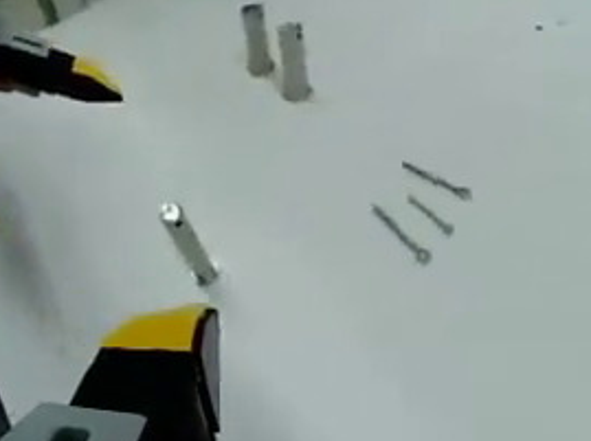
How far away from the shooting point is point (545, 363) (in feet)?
0.727

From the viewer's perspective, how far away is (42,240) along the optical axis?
1.068ft

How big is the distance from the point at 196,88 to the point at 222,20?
12.4 centimetres

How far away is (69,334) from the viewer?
276 mm

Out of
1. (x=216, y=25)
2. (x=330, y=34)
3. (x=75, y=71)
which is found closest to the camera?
(x=75, y=71)

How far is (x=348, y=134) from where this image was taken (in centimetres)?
35.0

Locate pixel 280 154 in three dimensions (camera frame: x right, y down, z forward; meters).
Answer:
(-0.012, -0.048, 0.347)

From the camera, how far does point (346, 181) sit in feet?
1.058

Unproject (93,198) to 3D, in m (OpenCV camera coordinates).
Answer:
(-0.160, -0.008, 0.344)

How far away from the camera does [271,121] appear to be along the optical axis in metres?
0.370

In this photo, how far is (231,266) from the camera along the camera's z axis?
293mm

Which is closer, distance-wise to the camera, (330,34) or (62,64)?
(62,64)

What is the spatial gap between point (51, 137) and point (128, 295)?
20.1cm

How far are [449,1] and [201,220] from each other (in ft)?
1.208

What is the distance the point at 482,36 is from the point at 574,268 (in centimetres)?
27.3

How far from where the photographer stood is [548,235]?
0.879ft

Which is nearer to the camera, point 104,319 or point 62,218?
point 104,319

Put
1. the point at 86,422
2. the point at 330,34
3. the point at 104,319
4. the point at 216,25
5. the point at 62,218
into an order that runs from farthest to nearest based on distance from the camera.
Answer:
the point at 216,25 > the point at 330,34 > the point at 62,218 > the point at 104,319 > the point at 86,422

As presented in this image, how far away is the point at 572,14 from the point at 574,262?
1.127 feet

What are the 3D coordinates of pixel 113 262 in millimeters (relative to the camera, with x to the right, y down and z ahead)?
(-127, 34, 307)

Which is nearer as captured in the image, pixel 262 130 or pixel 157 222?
pixel 157 222

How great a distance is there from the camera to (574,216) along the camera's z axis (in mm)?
272
